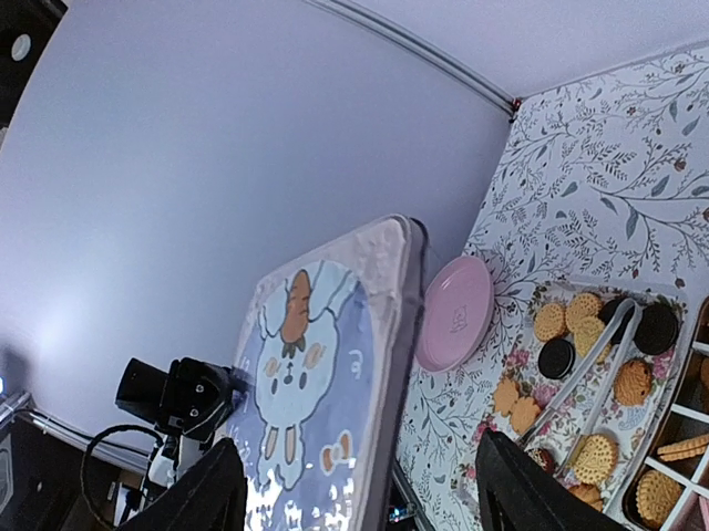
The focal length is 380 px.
Answer left or right: which side of the brown cookie @ <634, 381> is the hand on in the photo? Format: JSON

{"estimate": "left"}

Would the gripper fingertips be able to reach the black cookie @ <557, 354> by moving at most 60 centimeters in a straight line? Format: JSON

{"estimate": true}

Would a 5.6 centimeters advance of the gripper push its fingertips past the spot where they're even with the brown cookie @ <634, 381>? Format: JSON

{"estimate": false}

